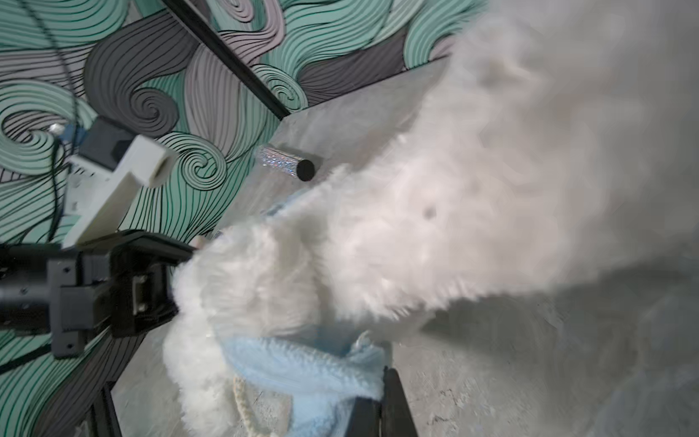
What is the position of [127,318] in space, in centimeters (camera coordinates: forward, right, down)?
(22.4, -15.9, 6.8)

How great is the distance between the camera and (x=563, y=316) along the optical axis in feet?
0.617

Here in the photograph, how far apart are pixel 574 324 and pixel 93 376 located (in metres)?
0.862

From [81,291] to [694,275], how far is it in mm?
380

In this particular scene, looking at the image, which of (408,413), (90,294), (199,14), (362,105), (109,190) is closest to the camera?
(408,413)

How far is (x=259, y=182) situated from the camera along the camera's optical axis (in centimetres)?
70.3

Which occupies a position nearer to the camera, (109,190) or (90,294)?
(90,294)

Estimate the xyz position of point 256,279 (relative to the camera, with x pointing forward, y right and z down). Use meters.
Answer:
(0.118, -0.036, 0.023)

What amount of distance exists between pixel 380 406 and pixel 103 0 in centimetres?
89.2

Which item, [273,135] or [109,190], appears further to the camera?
[273,135]

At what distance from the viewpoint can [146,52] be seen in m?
0.693

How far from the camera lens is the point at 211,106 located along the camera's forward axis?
30.87 inches

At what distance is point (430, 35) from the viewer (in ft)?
1.628

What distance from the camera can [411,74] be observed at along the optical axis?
0.513m

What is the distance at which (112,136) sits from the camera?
0.217 m

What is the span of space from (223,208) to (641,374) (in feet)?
2.738

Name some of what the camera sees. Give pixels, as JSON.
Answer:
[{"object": "blue shirt", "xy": [305, 362]}, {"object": "teddy bear", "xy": [401, 244]}]

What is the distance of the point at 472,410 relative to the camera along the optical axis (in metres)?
0.198
